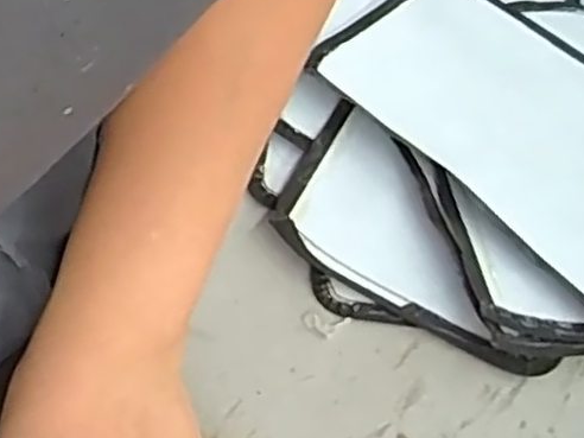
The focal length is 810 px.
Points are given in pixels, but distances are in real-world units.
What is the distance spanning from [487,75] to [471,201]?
8.6 centimetres

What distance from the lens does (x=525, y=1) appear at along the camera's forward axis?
0.530 meters

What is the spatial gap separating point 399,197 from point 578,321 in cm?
10.1

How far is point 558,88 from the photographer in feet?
1.562

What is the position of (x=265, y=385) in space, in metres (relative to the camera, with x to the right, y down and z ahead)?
(-0.014, 0.076, 0.386)

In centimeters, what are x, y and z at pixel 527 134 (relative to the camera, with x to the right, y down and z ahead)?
(12.4, -4.6, 44.7)

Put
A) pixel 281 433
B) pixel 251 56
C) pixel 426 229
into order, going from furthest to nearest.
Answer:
pixel 426 229
pixel 281 433
pixel 251 56

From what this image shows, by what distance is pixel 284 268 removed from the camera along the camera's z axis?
16.51 inches

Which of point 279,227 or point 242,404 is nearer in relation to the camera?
point 242,404

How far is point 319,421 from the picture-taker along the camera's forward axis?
0.380 m

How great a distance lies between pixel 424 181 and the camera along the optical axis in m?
0.437

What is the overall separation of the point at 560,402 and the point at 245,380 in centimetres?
14.5

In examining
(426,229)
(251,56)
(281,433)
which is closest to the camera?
(251,56)

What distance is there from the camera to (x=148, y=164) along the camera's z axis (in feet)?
0.882

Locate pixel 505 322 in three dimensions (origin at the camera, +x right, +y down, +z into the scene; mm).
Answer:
(97, 46, 398)

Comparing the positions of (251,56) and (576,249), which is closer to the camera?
(251,56)

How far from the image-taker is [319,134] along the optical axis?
1.491ft

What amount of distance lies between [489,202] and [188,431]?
20.4cm

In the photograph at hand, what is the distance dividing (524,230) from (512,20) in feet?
0.517

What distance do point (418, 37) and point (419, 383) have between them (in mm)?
196

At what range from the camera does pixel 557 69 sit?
48.7cm

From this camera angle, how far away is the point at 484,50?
483mm
